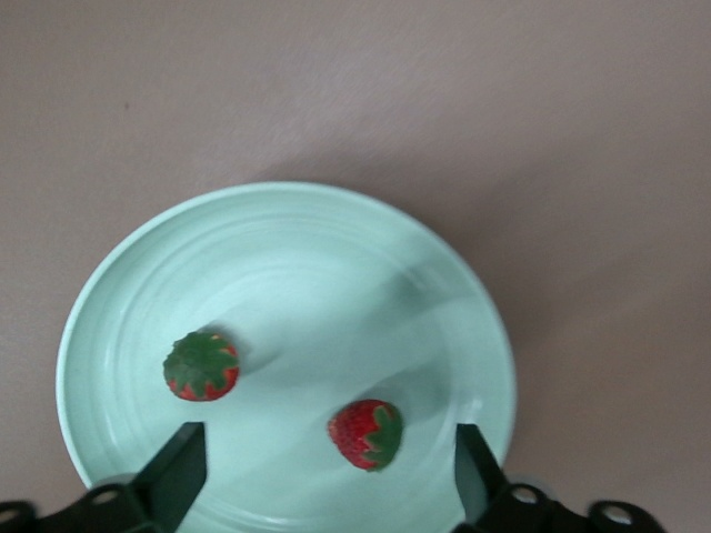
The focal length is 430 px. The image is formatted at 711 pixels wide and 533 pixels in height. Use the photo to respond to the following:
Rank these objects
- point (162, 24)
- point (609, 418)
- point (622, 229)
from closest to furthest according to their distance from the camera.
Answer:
point (162, 24) < point (622, 229) < point (609, 418)

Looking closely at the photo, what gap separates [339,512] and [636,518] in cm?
15.7

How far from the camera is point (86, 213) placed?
0.633ft

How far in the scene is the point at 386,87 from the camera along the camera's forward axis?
18.4 centimetres

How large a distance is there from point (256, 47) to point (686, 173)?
0.655 ft

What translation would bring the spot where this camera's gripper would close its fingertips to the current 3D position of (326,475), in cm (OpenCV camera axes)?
(-0.6, 4.0, 4.9)

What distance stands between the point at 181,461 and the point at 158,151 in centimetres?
12.9

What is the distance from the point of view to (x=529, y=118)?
7.42 inches

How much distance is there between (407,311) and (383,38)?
11.8 cm

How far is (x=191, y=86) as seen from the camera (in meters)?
0.18

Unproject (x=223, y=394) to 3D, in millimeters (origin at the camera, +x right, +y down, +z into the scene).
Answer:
(-59, 54, 187)

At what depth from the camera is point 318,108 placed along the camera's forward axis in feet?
0.61

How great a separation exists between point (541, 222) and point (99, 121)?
0.662ft

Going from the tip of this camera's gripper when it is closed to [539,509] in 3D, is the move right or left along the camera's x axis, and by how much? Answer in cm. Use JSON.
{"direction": "right", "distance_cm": 5.2}

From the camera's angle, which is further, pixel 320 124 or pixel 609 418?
pixel 609 418

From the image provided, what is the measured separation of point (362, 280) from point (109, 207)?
0.389 feet

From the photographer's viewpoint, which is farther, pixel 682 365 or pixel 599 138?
pixel 682 365

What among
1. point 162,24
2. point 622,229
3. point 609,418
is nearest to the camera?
point 162,24

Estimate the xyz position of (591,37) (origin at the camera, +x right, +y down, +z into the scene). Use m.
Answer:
(0.099, -0.100, 0.182)

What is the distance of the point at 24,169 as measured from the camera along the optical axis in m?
0.19

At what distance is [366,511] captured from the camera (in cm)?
21.6

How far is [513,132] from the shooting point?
19.0 centimetres

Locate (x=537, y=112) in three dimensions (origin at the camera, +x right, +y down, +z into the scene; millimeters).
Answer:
(78, -70, 188)

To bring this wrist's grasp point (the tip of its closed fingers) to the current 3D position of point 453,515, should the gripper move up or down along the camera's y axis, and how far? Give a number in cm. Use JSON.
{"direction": "down", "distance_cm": 5.7}

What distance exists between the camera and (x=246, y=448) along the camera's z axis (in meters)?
0.21

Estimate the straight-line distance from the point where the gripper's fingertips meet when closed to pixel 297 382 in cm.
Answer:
4.5

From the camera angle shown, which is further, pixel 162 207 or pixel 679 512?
pixel 679 512
